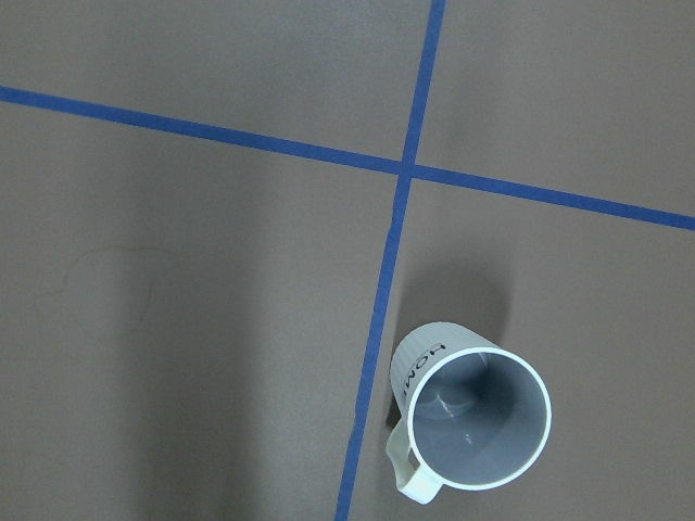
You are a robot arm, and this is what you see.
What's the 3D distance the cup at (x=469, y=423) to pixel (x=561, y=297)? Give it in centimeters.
11.7 cm
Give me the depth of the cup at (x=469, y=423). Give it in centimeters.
35.7 cm
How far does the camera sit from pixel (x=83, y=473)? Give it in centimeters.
36.5 cm
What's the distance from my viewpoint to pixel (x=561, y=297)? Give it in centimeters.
37.7 cm
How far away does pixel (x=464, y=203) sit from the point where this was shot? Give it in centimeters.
36.8 cm
